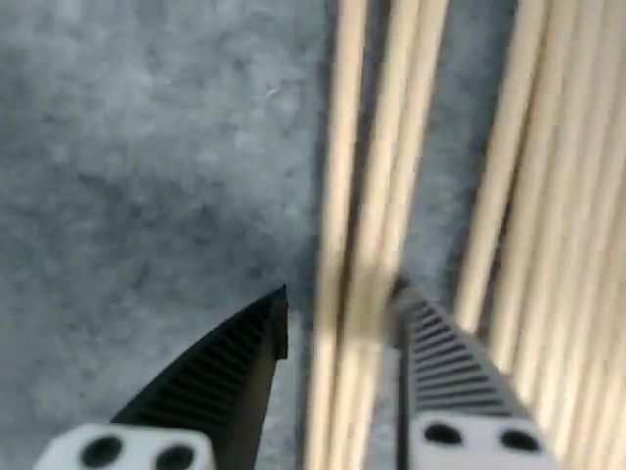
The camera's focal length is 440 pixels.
(1) Report the depth value at the spot at (105, 72).
A) 84.2 cm B) 10.6 cm C) 21.1 cm D) 42.2 cm
Solution: B
(2) Does the gap between the lens and the spot at (520, 186) exceed 20 cm?
A) No B) Yes
Solution: A
(3) Would you say the spot at (606, 20) lies more than 22 cm from where the camera is?
A) No B) Yes
Solution: A
